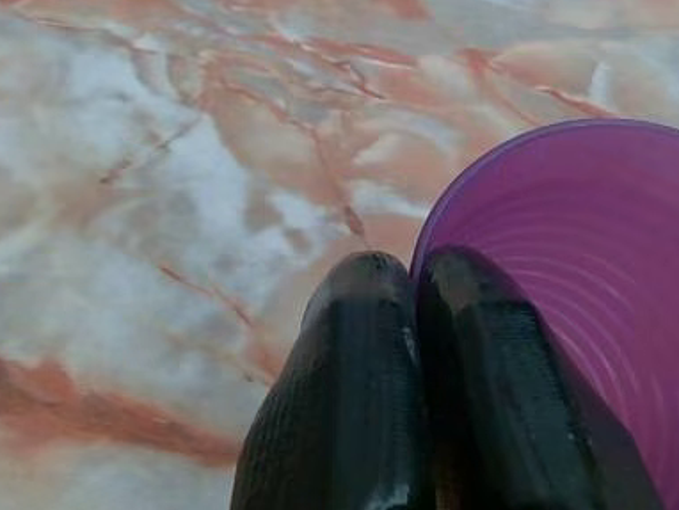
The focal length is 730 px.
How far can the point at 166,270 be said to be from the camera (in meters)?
0.22

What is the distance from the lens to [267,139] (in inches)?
10.04

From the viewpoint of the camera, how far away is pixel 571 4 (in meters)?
0.33

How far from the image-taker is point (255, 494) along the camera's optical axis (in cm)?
6.6

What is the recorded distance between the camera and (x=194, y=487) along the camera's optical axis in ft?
0.59

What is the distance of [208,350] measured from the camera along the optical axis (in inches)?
7.93

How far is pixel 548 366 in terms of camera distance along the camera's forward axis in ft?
0.22

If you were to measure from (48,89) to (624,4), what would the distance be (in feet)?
0.85

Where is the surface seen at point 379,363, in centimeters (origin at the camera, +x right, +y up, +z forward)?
(0.4, -1.0, 6.7)

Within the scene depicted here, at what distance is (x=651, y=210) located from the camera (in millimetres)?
125

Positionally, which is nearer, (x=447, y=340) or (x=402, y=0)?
(x=447, y=340)

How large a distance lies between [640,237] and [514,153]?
0.03m

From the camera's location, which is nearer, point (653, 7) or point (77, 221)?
point (77, 221)

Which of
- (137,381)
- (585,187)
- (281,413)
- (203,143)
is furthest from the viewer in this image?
(203,143)

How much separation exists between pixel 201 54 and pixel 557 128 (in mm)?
196

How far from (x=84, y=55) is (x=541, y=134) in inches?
8.37

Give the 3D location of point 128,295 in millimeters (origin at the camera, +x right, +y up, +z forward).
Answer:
(-60, -12, 210)

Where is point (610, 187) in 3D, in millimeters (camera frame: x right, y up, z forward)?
(47, 12, 124)

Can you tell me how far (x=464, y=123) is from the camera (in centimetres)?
27.0

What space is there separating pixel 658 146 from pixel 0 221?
0.615ft

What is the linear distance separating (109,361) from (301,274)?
2.35 inches

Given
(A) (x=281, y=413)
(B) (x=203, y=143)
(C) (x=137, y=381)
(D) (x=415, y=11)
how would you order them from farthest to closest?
(D) (x=415, y=11)
(B) (x=203, y=143)
(C) (x=137, y=381)
(A) (x=281, y=413)

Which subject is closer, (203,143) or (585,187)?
(585,187)
